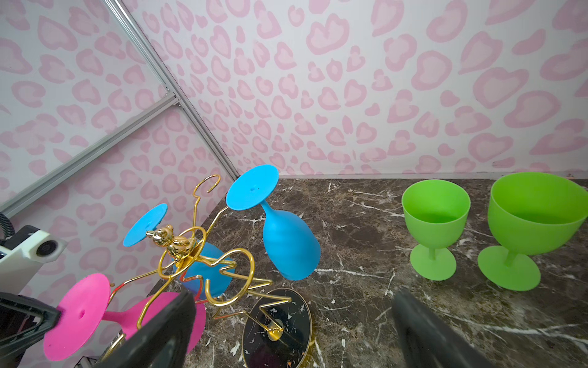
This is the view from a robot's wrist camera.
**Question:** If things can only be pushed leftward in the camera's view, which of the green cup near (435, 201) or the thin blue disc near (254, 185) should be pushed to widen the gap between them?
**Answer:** The thin blue disc.

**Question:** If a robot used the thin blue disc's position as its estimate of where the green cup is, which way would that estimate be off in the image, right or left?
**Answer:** Left.

